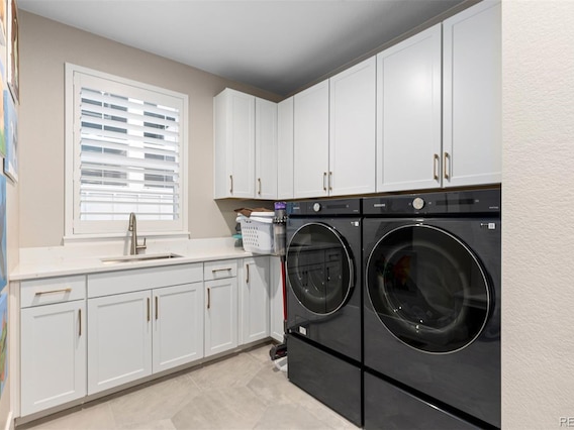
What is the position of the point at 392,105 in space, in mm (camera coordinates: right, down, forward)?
(726, -750, 2077)

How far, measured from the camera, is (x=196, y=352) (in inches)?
95.4

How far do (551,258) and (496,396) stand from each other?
86cm

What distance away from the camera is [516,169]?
753 millimetres

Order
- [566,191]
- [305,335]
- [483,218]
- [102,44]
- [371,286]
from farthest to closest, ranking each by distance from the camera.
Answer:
1. [102,44]
2. [305,335]
3. [371,286]
4. [483,218]
5. [566,191]

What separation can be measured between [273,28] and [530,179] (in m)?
2.16

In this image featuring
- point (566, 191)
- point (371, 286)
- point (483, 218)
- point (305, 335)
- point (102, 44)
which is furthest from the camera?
point (102, 44)

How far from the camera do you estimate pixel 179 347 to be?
2344 mm

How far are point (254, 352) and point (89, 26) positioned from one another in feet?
9.50

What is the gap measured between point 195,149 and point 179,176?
30cm

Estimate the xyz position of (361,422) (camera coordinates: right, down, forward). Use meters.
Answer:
(0.42, 1.18, 1.73)

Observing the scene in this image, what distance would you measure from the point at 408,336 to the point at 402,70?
1.66 m

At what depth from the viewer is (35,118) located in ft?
7.34

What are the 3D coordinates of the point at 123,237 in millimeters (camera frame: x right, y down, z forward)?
(-1315, 184, 2564)

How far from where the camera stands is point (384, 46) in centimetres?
246

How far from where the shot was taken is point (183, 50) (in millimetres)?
2654

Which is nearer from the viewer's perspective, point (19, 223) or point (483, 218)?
point (483, 218)

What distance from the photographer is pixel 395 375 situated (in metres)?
1.57

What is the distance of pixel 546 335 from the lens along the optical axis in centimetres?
70

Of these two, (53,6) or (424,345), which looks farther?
(53,6)

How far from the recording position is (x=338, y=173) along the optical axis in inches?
97.9

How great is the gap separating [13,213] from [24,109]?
87cm

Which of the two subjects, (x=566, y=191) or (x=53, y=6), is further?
(x=53, y=6)
